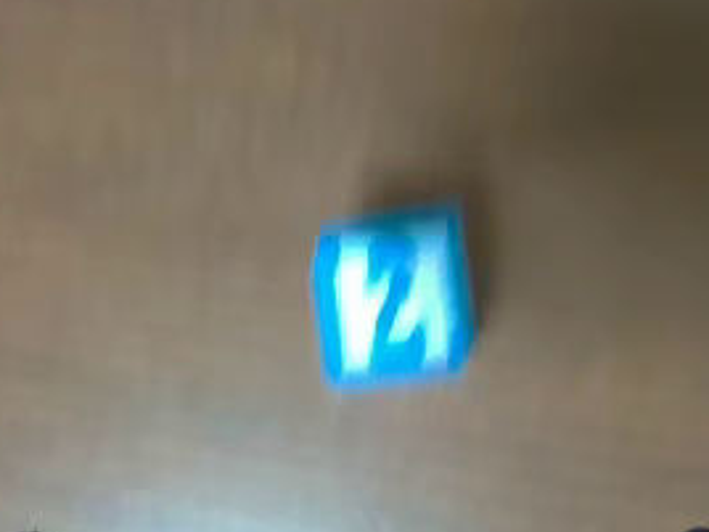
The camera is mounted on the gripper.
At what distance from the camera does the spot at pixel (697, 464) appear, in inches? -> 7.5 inches
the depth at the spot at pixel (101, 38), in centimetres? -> 21.7 centimetres
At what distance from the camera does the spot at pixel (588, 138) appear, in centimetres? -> 19.8 centimetres
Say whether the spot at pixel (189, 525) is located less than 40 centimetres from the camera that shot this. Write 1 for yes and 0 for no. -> 1
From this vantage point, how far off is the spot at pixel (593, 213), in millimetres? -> 197 millimetres
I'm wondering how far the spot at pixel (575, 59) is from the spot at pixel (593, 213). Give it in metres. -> 0.036 metres
